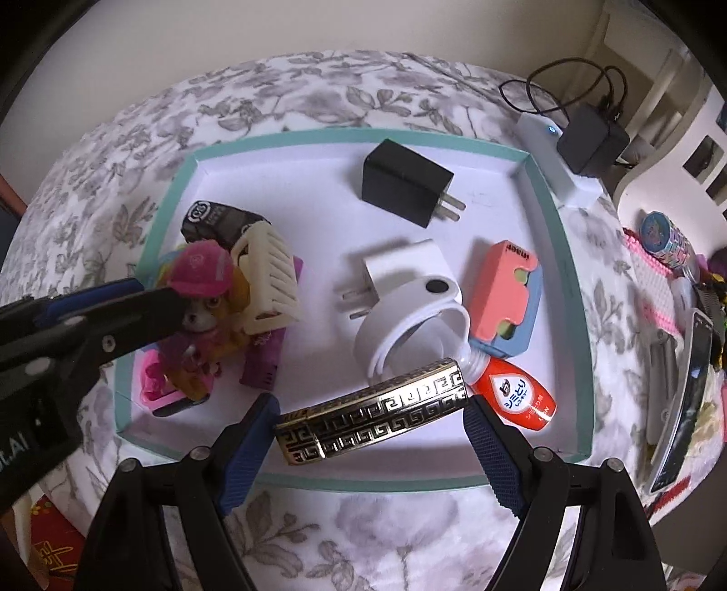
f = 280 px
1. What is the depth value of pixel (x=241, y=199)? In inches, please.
Approx. 7.3 inches
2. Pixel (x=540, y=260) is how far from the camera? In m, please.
Approx. 0.171 metres
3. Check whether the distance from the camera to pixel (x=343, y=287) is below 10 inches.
Yes
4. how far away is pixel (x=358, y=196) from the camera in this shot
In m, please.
Approx. 0.183 metres
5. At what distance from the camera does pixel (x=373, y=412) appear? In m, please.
Approx. 0.098 metres
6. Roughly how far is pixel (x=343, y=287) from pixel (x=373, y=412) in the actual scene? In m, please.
Approx. 0.085 metres
